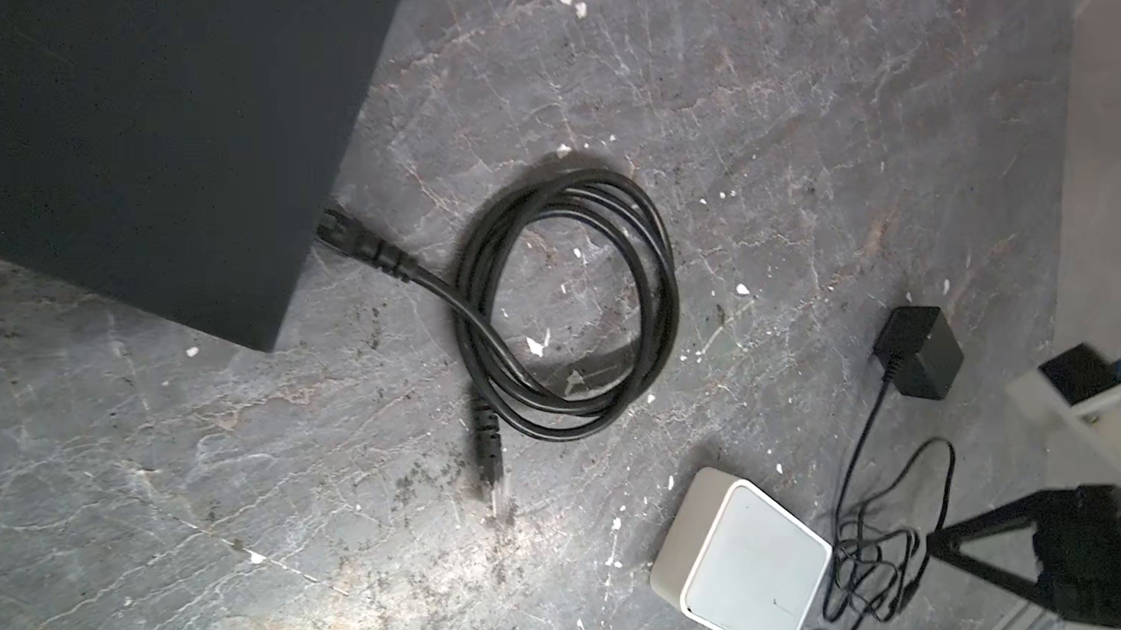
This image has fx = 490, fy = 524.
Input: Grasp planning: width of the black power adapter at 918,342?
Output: roughly 4.6 cm
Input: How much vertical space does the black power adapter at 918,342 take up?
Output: roughly 2.5 cm
